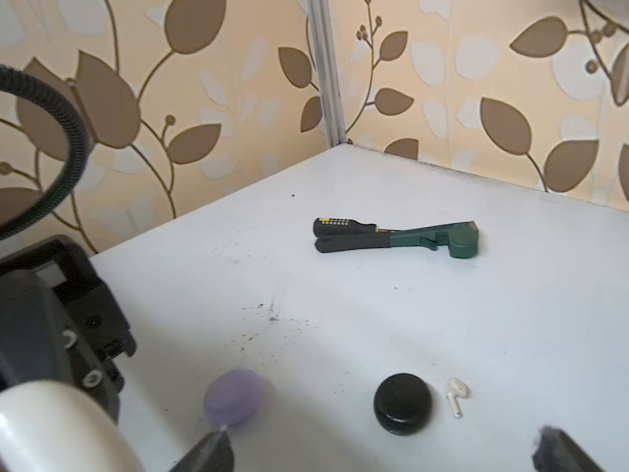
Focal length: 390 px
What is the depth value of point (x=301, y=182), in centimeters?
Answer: 75.6 centimeters or so.
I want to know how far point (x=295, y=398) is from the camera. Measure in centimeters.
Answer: 35.8 centimeters from the camera.
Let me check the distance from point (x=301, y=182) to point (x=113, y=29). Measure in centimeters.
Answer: It's about 35.8 centimeters.
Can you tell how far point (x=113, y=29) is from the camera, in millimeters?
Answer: Point (x=113, y=29) sits about 648 millimeters away.
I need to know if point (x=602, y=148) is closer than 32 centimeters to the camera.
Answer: no
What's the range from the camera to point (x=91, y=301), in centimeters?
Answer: Roughly 19.1 centimeters from the viewpoint.
